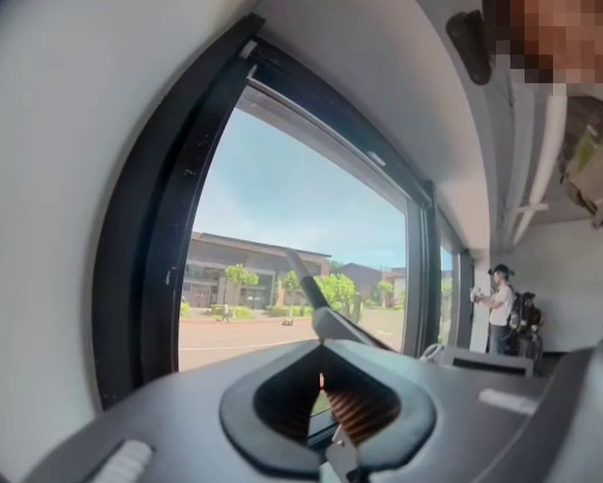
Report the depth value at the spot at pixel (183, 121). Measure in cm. I'd estimate 18.7 cm.
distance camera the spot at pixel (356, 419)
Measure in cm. 6.6 cm, roughly.
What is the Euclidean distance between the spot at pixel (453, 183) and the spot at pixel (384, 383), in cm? It comes to 94.4 cm.
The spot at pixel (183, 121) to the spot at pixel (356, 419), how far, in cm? Just about 32.3 cm.
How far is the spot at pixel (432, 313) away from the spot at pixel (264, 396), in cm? ~77.9 cm
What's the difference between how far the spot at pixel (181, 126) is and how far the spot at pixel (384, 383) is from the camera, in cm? 13.2 cm, approximately.
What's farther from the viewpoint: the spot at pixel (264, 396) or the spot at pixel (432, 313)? The spot at pixel (432, 313) is further away.
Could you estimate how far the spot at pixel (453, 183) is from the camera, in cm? About 65.0 cm from the camera.
